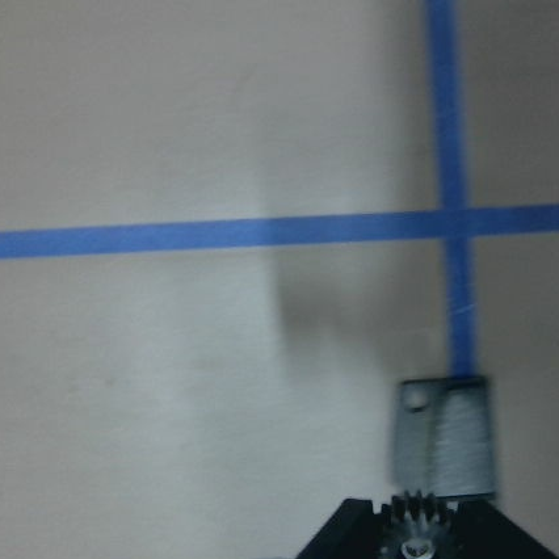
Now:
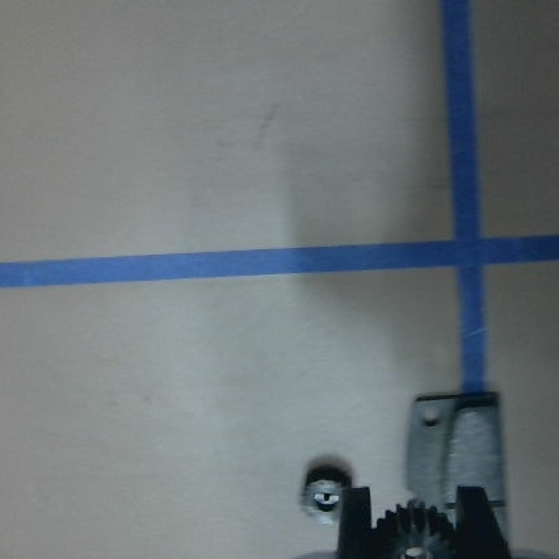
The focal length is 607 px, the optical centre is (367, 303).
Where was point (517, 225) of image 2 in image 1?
[505, 194]
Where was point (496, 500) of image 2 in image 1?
[488, 492]
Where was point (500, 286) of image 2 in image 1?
[488, 260]
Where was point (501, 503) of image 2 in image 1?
[494, 495]
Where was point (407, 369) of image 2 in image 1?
[390, 350]
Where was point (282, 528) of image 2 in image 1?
[256, 528]
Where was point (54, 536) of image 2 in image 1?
[5, 538]
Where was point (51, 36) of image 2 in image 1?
out of view
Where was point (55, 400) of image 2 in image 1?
[10, 386]
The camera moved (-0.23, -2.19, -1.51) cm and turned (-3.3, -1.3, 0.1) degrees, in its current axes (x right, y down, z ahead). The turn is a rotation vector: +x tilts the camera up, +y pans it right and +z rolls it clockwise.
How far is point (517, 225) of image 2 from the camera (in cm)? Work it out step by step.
Same point in image 1: (505, 194)
Lens distortion: small
With the camera's turn undone = (505, 194) rotated by (3.3, 1.3, -0.1) degrees = (521, 157)
Parallax in y = 157 − 225 = -68 px
Pixels from centre = 157 − 303 = -146 px
Depth = (focal length × move down − pixels from centre × move ahead) ÷ parallax = (607 × (-2.19) − (-146) × (-1.51)) ÷ (-68) = (-1329.33 − 220.46) ÷ (-68) = -1549.79 ÷ (-68) = 22.8 cm
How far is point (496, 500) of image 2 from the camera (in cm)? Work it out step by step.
Same point in image 1: (488, 492)
Lens distortion: small
With the camera's turn undone = (488, 492) rotated by (3.3, 1.3, -0.1) degrees = (501, 455)
Parallax in y = 455 − 500 = -45 px
Pixels from centre = 455 − 303 = 152 px
Depth = (focal length × move down − pixels from centre × move ahead) ÷ parallax = (607 × (-2.19) − 152 × (-1.51)) ÷ (-45) = (-1329.33 − (-229.52)) ÷ (-45) = -1099.81 ÷ (-45) = 24.4 cm
